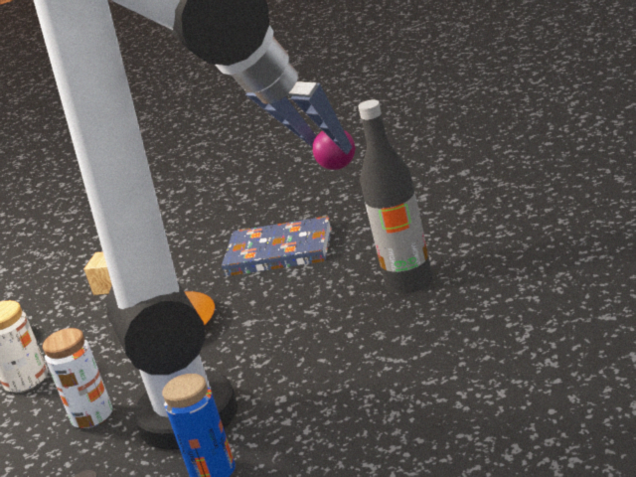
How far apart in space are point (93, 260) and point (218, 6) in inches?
31.39

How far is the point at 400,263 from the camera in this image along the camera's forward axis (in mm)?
1861

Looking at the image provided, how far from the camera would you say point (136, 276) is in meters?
1.574

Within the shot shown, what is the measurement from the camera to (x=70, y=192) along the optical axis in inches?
100.28

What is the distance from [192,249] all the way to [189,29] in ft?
2.641

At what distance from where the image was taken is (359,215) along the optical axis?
215.3 centimetres

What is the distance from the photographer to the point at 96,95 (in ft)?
4.814

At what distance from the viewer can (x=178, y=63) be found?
3126 mm

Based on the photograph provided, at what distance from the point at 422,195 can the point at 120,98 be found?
31.62 inches

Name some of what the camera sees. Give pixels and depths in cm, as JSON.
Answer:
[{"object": "ball", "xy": [331, 152], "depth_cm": 162.3}, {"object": "bottle", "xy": [393, 209], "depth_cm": 181.8}]

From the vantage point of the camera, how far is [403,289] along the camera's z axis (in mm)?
1883

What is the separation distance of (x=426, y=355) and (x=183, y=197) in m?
0.820

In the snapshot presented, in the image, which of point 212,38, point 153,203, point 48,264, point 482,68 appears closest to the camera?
point 212,38

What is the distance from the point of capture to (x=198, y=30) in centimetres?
143.2

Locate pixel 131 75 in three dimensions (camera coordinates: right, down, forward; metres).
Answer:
(-0.472, -0.414, 3.129)

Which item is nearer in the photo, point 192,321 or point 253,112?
point 192,321

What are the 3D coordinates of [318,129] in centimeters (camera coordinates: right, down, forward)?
(0.1, -22.3, 253.3)

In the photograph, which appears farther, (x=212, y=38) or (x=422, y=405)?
(x=422, y=405)
